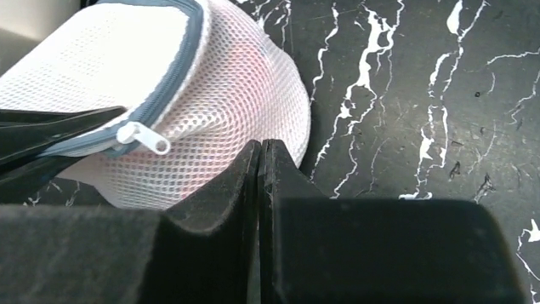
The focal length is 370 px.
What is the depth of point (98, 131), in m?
0.170
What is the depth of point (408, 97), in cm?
27.8
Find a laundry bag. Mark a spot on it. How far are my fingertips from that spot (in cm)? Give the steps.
Where the fingertips would meet: at (261, 146), depth ≈ 14.9 cm
Laundry bag: at (162, 53), depth ≈ 21.5 cm
Forward = object depth - fingertip depth = 21.5 - 14.9 = 6.6 cm
Right of the fingertips ≈ -6.1 cm
Down from the fingertips ≈ -4.7 cm
Straight-line distance = sqrt(forward^2 + right^2 + down^2) = sqrt(6.6^2 + (-6.1)^2 + (-4.7)^2) = 10.1 cm
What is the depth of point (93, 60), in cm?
22.6
